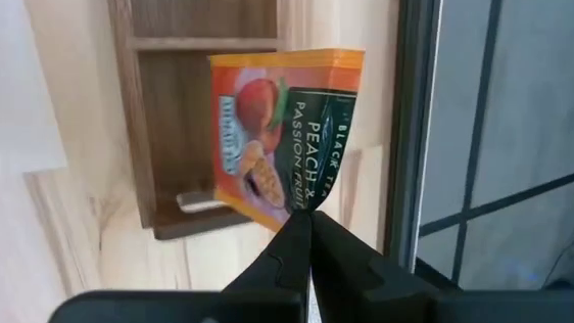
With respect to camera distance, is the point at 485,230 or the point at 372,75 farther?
the point at 485,230

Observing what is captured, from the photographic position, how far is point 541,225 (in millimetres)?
2411

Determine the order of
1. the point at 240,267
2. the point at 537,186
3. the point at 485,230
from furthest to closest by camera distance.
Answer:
the point at 537,186 > the point at 485,230 > the point at 240,267

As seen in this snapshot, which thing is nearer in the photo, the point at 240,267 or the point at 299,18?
the point at 299,18

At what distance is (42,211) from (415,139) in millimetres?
256

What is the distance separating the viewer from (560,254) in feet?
8.815

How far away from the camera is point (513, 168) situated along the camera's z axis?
6.666 ft

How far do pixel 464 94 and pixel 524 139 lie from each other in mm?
684

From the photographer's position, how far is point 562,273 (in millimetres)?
2806

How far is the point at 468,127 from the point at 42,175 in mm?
1897

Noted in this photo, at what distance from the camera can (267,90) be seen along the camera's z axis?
114 mm

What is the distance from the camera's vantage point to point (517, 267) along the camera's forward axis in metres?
2.411

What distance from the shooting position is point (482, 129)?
5.877ft

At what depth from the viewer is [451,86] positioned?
1587 mm

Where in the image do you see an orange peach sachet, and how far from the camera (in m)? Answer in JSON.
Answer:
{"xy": [281, 132], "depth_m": 0.111}

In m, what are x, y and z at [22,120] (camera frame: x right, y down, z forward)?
(-0.131, -0.020, 0.158)

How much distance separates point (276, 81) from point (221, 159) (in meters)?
0.050

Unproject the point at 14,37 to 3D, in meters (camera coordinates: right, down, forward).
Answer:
(-0.126, -0.058, 0.149)
